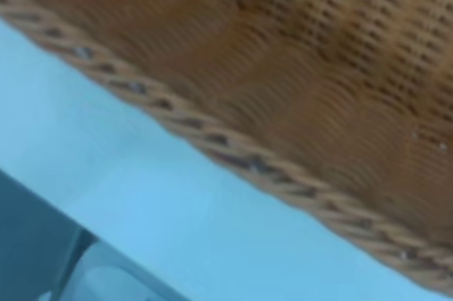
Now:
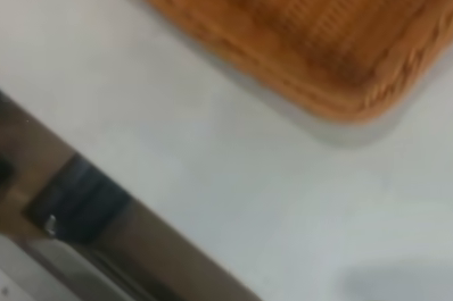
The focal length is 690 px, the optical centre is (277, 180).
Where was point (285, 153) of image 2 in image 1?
hidden
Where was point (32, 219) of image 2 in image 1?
hidden
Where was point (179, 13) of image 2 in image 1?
[185, 128]
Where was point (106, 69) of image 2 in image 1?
[142, 151]
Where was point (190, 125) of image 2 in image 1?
[262, 217]
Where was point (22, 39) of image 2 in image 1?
[37, 123]
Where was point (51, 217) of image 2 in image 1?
hidden
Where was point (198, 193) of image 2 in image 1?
out of view
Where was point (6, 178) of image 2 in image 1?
hidden
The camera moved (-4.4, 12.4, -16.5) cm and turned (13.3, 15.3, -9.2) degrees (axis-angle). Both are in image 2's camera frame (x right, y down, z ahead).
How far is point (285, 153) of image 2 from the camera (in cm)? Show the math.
In image 1: hidden, so can't triangulate
Depth by eye ≈ 46.9 cm
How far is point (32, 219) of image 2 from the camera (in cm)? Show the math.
In image 1: hidden, so can't triangulate
Depth by eye ≈ 131.9 cm
